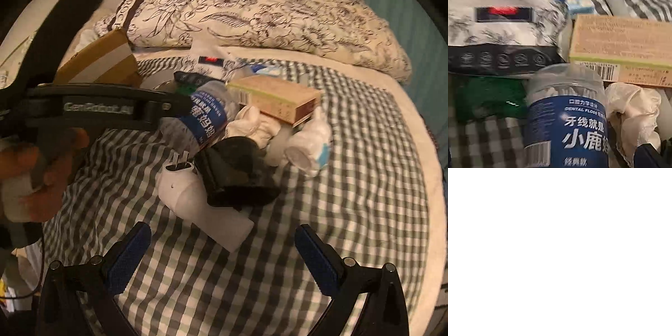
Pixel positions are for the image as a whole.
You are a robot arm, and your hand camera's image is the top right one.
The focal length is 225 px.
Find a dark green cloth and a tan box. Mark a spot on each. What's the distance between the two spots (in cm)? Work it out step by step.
Dark green cloth: at (489, 96), depth ≈ 19.0 cm
Tan box: at (626, 46), depth ≈ 18.1 cm
Gap in the image plane ≈ 12.5 cm
Depth gap = 19.0 - 18.1 = 0.9 cm
Straight-line distance = √(gap in the image plane² + depth gap²) = √(12.5² + 0.9²) = 12.5 cm
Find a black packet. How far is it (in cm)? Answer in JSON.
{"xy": [501, 59], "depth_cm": 18.8}
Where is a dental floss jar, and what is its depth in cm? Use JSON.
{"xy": [566, 126], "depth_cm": 13.5}
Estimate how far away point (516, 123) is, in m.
0.194
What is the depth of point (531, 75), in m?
0.192
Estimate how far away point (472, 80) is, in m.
0.190
